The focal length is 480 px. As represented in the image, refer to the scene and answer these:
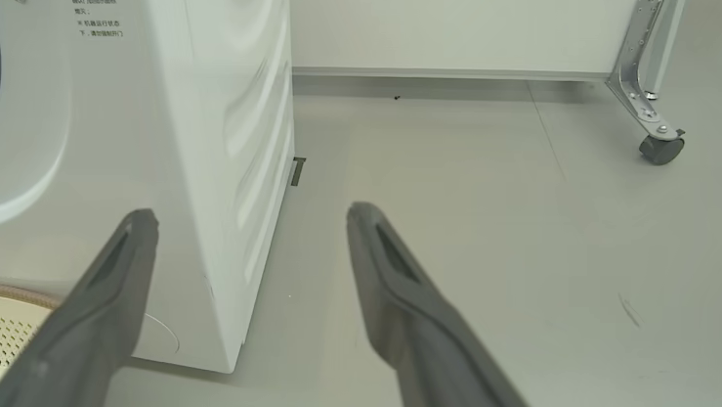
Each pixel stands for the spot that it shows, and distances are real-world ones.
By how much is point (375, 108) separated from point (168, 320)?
2.226ft

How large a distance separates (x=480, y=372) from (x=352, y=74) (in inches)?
38.25

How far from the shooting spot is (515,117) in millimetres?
1022

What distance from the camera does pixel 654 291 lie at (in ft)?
2.374

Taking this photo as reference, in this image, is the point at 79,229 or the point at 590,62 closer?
the point at 79,229

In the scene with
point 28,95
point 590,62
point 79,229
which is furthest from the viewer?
point 590,62

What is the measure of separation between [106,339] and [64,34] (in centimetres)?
27.1

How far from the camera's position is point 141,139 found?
321 mm

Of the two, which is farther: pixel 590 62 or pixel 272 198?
pixel 590 62

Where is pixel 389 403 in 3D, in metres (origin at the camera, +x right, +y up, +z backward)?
(0.027, -0.218, -0.572)

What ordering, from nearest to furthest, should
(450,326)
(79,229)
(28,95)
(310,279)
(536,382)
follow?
(450,326) < (28,95) < (79,229) < (536,382) < (310,279)

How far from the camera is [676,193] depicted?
0.875 m

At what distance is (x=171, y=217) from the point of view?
0.373 metres

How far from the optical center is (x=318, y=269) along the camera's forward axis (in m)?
0.703

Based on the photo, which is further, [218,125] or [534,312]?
[534,312]

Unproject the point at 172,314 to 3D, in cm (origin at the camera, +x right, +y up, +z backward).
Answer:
(-18.7, -11.3, -47.0)

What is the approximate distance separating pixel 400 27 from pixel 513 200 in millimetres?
376

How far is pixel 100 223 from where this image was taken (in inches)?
15.21

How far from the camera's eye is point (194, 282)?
431 mm

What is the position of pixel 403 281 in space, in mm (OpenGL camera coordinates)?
(7, -14, -92)

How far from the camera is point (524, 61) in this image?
99.5 cm

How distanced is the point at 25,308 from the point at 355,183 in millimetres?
531

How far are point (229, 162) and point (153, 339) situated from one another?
0.222m
